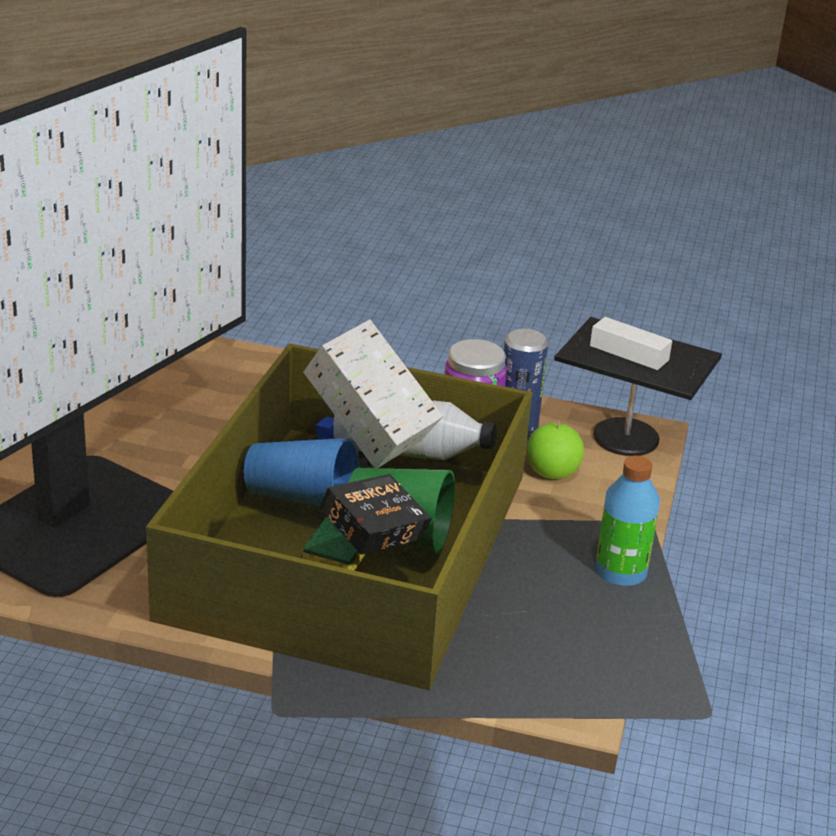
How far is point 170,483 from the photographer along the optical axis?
181.7cm

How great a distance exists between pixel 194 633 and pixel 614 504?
1.511 feet

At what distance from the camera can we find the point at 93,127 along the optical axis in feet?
5.033

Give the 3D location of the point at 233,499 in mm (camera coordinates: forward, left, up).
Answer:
(1766, 208, -92)

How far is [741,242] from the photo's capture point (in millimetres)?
4070

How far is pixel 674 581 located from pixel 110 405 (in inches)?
49.21

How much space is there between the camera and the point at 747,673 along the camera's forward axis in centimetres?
261.6

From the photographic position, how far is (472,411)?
1.836 metres

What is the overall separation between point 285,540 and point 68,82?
246.6 cm

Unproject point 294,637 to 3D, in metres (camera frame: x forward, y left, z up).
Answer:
(1.558, 0.123, -0.219)

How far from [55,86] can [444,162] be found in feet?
3.652

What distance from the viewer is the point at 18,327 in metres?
1.543

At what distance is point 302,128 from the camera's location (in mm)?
4336

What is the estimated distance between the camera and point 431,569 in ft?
5.585

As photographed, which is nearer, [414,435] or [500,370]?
[414,435]

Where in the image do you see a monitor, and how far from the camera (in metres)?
(111, 284), 1.639 metres

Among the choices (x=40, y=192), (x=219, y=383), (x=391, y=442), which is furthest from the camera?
(x=219, y=383)

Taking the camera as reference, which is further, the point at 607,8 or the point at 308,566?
the point at 607,8
